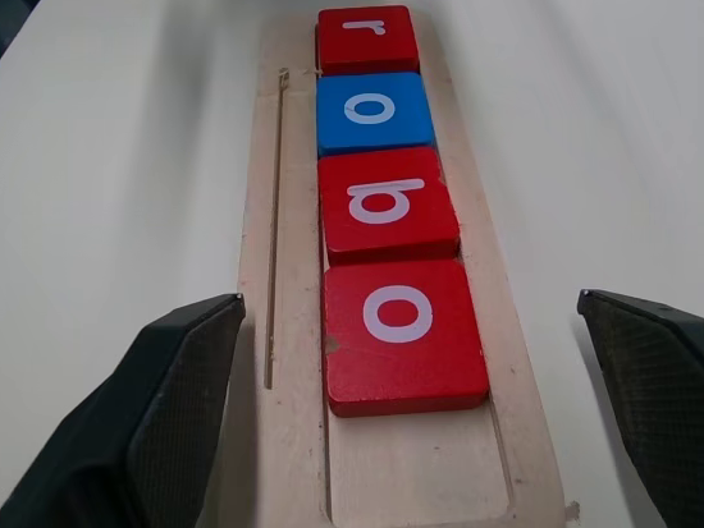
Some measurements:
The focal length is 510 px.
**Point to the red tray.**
The camera can't see the red tray from here.

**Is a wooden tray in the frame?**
yes

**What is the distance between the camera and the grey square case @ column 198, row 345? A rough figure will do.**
There isn't a grey square case in this view.

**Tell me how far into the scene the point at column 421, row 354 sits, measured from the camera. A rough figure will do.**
98 millimetres

